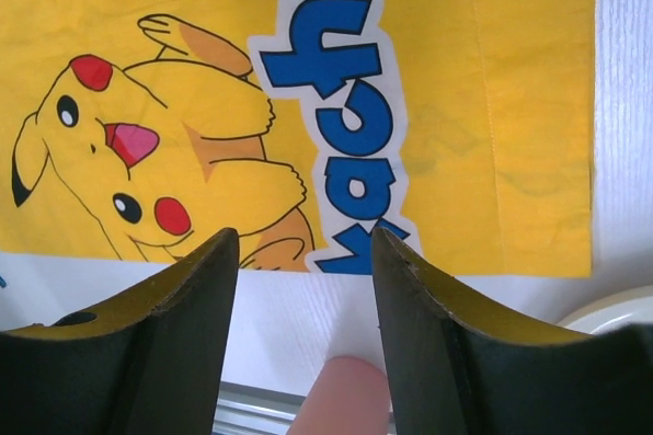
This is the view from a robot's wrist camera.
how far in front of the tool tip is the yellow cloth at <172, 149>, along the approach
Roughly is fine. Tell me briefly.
13 cm along the approach axis.

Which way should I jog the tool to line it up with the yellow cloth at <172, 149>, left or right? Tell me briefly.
Left!

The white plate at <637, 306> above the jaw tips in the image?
No.

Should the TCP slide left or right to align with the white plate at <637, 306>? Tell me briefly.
Pretty sure it's right.

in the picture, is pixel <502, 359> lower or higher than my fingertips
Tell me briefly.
Pixel <502, 359> is lower in the picture.

